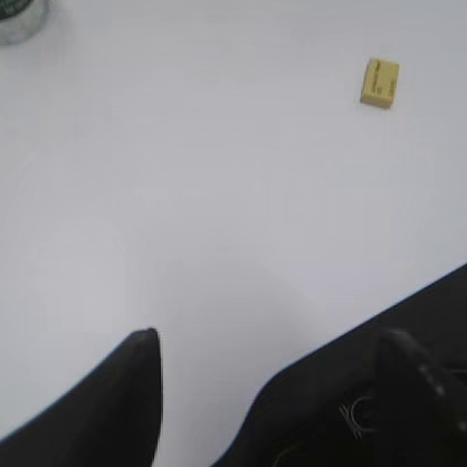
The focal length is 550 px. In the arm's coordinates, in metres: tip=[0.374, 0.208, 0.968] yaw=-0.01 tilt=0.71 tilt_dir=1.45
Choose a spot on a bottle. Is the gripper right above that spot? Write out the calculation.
Bottle: at (0, 8)
Going straight down, the gripper lands at: (228, 401)
Offset right in the image ≈ -0.144 m
Offset up in the image ≈ 0.228 m
Image right, in the arm's axes = (cos(yaw), sin(yaw)) = (cos(-0.01), sin(-0.01)) = (1.000, -0.010)
Image up, in the arm's axes = (-sin(yaw), cos(yaw)) = (0.010, 1.000)
Move = offset right · image right + offset up · image up = -0.144 · (1.000, -0.010) + 0.228 · (0.010, 1.000) = (-0.142, 0.229) m
Goal = tip + move = (0.374, 0.208) + (-0.142, 0.229) = (0.232, 0.437) m
Distance to move = √((-0.142)² + 0.229²) = 0.269 m
Lined up (within 0.02 m)? 0.269 ≥ 0.02, so no
